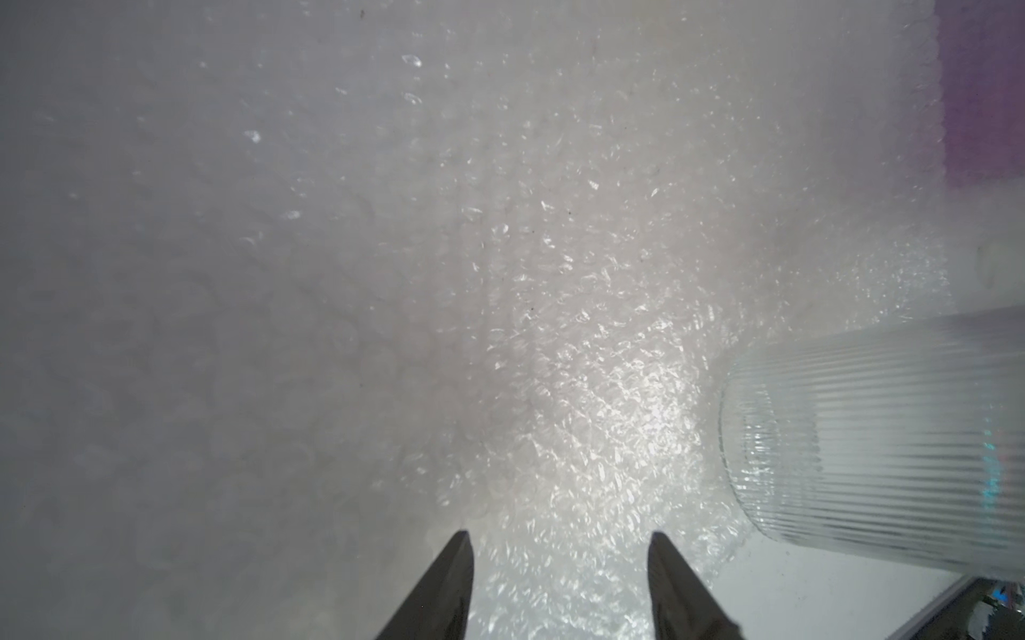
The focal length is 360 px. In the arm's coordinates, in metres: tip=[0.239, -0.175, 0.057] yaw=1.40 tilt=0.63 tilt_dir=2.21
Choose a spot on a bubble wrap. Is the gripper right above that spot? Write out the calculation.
Bubble wrap: at (403, 252)
Going straight down, the gripper lands at: (481, 477)
Offset right in the image ~ -0.026 m
Offset up in the image ~ 0.073 m
Image right, in the arm's axes = (cos(yaw), sin(yaw)) = (cos(1.40), sin(1.40)) = (0.170, 0.985)
Image up, in the arm's axes = (-sin(yaw), cos(yaw)) = (-0.985, 0.170)
Move = offset right * image right + offset up * image up = -0.026 * (0.170, 0.985) + 0.073 * (-0.985, 0.170) = (-0.076, -0.013) m
New position = tip + move = (0.239, -0.175) + (-0.076, -0.013) = (0.163, -0.188) m
Distance to move = sqrt((-0.076)**2 + (-0.013)**2) = 0.077 m
Lined up (within 0.02 m)? 0.077 >= 0.02, so no
